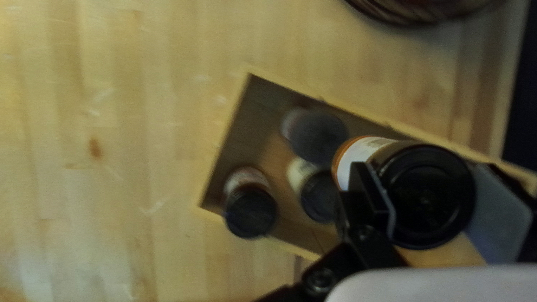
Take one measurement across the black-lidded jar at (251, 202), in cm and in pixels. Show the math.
True size ≈ 4.1 cm
Endpoints: (224, 202), (275, 202)
Size in pixels = 275 − 224 = 51 px
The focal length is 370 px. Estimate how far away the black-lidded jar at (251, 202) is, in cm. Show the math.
Distance from the camera = focal length × true size ÷ size in pixels = 370 × 4.1 ÷ 51 = 29.7 cm
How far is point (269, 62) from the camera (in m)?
0.383
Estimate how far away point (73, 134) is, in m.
0.375
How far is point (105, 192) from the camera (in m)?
0.393
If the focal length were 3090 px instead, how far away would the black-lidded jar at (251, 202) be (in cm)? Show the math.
Distance from the camera = focal length × true size ÷ size in pixels = 3090 × 4.1 ÷ 51 = 248.4 cm
